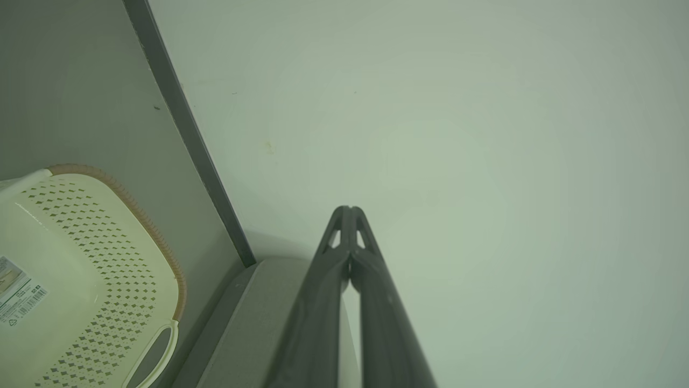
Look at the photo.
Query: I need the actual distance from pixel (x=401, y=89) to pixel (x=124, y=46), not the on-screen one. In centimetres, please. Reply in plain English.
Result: The distance from pixel (x=401, y=89) to pixel (x=124, y=46) is 55 centimetres.
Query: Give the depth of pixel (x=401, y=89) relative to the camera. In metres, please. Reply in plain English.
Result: The camera is separated from pixel (x=401, y=89) by 0.51 metres.
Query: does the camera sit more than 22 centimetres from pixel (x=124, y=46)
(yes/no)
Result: Yes.
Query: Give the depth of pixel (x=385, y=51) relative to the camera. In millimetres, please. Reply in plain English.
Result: In camera coordinates, pixel (x=385, y=51) has a depth of 472 millimetres.
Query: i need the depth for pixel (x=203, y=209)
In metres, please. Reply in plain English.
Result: The distance from the camera to pixel (x=203, y=209) is 0.69 metres.
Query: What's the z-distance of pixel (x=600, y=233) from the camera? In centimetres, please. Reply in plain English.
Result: The camera sees pixel (x=600, y=233) at a depth of 61 centimetres.
